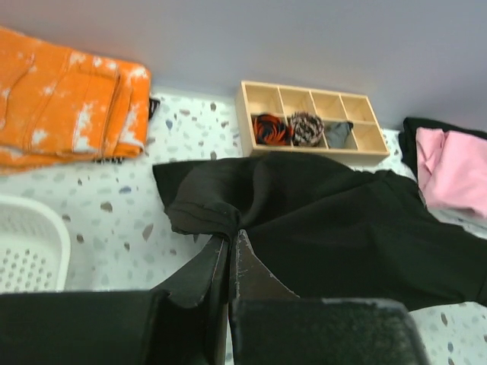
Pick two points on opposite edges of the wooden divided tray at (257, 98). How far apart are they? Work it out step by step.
Actual span ≈ 31.7 cm
Edges: (237, 117), (381, 129)
Span in pixels = √((381 − 237)² + (129 − 117)²) = 144 px
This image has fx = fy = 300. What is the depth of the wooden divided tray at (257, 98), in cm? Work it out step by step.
Depth = focal length × actual span ÷ span in pixels = 300 × 31.7 ÷ 144 = 66.0 cm
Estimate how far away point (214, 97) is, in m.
0.62
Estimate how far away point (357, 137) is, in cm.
68.0
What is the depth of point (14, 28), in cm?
48.8
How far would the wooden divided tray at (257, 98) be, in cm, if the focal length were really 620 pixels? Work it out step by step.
Depth = focal length × actual span ÷ span in pixels = 620 × 31.7 ÷ 144 = 136.5 cm
